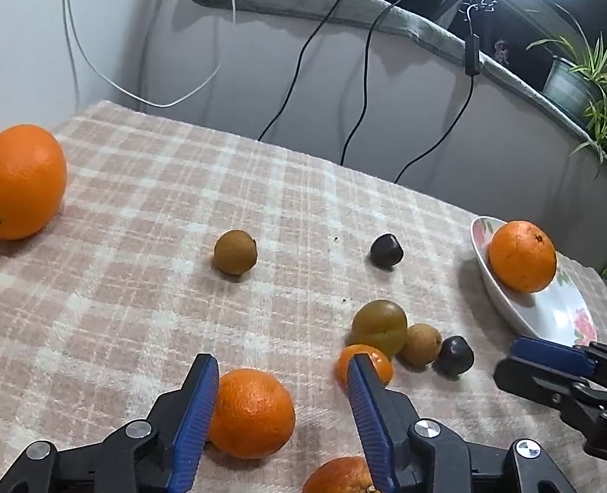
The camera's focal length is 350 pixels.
> For this image, is the camera closer to the large orange at x=17, y=182 or not, when compared with the mandarin at x=252, y=420?
nope
> For this image, is the camera closer to pixel x=536, y=372 or not, when compared with the brown fruit at x=235, y=251?
yep
> For this image, is the camera closer to pixel x=145, y=121 or not, when compared with pixel x=404, y=401?
nope
> For this image, is the camera closer to pixel x=436, y=345 or not, when compared with pixel x=320, y=129?
yep
> For this image, is the camera closer to pixel x=215, y=418 or not, when compared with pixel x=157, y=87?
yep
> Estimate the true distance between the large orange at x=17, y=182 and pixel x=145, y=121. Report lengths in metres.
0.188
> If you measured straight from pixel x=320, y=129 to the mandarin at x=252, y=420 with a ruler, what would you get, in metres?
0.481
> How far are pixel x=436, y=345 and the brown fruit at x=235, y=251 from each other, in metres?
0.126
